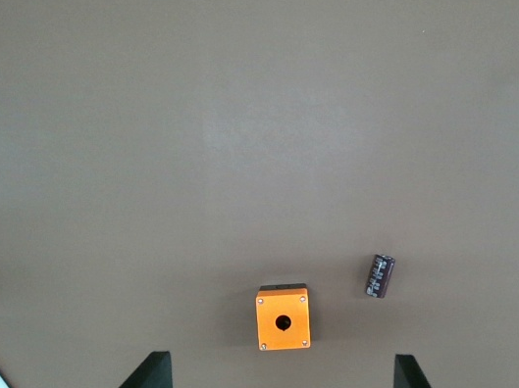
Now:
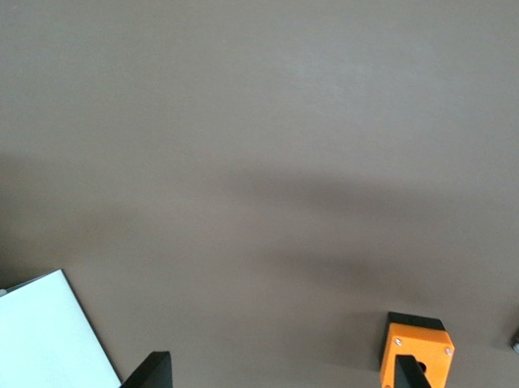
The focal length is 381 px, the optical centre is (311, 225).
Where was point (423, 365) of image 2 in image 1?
[287, 318]
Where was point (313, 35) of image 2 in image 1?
[147, 76]
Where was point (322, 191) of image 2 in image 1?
[180, 195]
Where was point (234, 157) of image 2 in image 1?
[103, 181]
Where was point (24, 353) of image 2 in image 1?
out of view
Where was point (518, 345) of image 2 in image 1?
[369, 288]
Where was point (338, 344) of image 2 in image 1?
[226, 326]
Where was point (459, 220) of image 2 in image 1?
[295, 196]
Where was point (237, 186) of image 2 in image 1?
[110, 205]
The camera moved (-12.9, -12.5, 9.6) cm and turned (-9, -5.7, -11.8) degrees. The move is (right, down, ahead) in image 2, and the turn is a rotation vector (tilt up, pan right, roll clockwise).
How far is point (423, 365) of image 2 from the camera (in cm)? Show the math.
Match in image 1: (287, 318)
Lens distortion: small
With the camera's turn undone = (287, 318) rotated by (9, 5.7, 11.8) degrees = (313, 254)
Shift in y = 254 - 365 = -111 px
Pixels from centre = 254 - 225 = 29 px
Depth = (focal length * move down - pixels from centre * move ahead) / shift = (381 * (-12.5) - 29 * 9.6) / (-111) = (-4762.5 - 278.4) / (-111) = -5040.9 / (-111) = 45.4 cm
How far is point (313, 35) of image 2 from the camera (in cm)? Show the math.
Match in image 1: (147, 76)
Lens distortion: small
With the camera's turn undone = (147, 76) rotated by (9, 5.7, 11.8) degrees = (220, -20)
Shift in x = 220 - 313 = -93 px
Pixels from centre = 220 - 311 = -91 px
Depth = (focal length * move right - pixels from centre * move ahead) / shift = (381 * (-12.9) - (-91) * 9.6) / (-93) = (-4914.9 - (-873.6)) / (-93) = -4041.3 / (-93) = 43.5 cm
